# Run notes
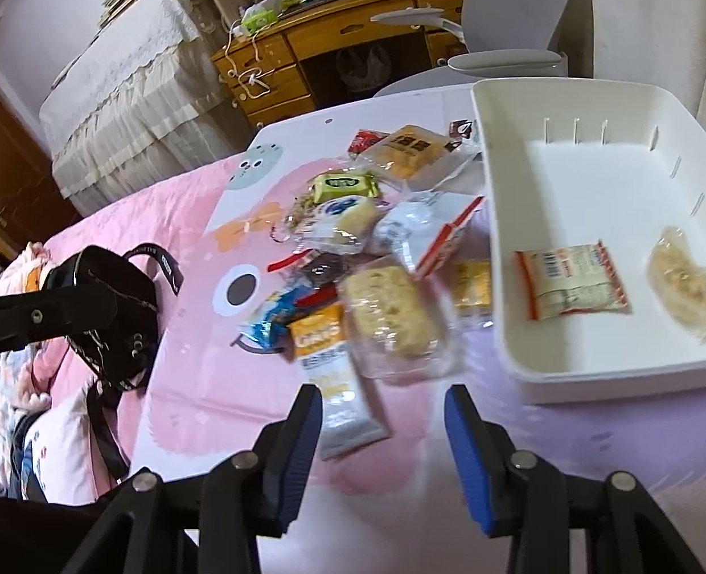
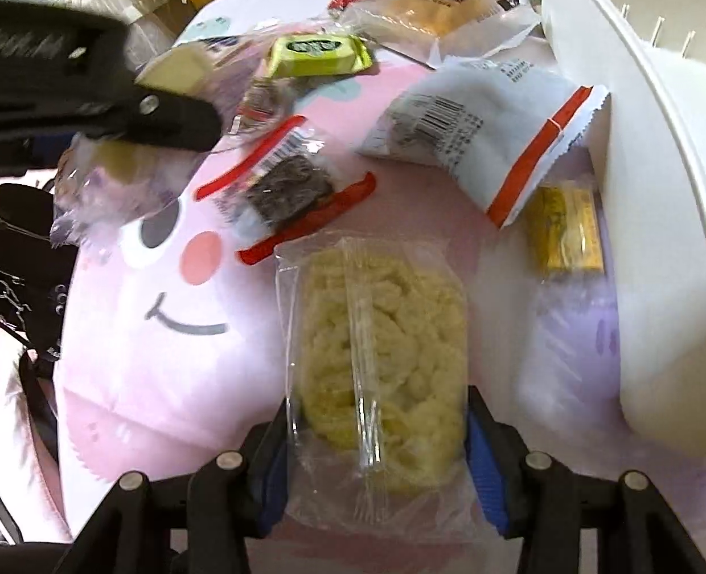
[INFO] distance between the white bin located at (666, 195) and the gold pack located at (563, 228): 7 cm
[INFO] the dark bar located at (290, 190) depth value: 17 cm
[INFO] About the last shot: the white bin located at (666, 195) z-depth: 7 cm
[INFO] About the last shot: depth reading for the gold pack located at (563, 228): 13 cm
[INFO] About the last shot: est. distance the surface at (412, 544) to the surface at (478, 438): 9 cm
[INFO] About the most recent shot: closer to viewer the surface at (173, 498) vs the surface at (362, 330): the surface at (173, 498)
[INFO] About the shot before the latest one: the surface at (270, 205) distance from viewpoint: 45 cm
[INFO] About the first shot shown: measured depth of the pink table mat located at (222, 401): 31 cm
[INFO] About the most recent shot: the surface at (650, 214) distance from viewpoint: 8 cm
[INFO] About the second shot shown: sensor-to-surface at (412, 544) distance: 13 cm
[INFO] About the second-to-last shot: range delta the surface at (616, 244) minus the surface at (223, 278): -16 cm
